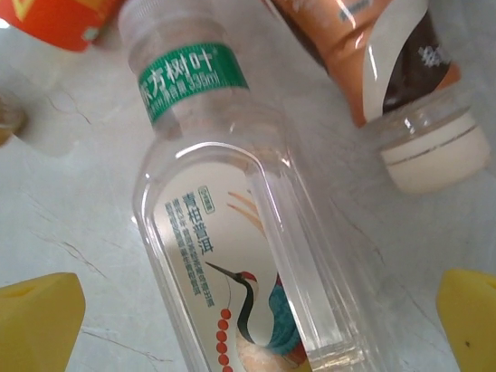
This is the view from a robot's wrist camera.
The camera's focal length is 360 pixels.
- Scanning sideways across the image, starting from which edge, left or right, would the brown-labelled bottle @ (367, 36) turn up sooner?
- Right
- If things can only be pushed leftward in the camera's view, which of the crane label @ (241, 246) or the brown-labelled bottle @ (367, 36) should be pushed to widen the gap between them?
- The crane label
